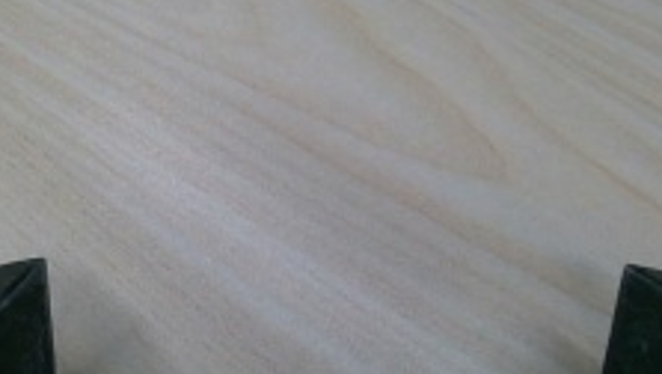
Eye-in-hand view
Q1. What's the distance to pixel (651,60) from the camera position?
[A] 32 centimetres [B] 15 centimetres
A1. B

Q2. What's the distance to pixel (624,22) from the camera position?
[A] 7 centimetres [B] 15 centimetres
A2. B

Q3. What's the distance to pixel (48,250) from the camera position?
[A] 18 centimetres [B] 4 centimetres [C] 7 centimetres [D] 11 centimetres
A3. D

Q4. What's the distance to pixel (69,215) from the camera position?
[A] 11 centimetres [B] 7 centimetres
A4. A

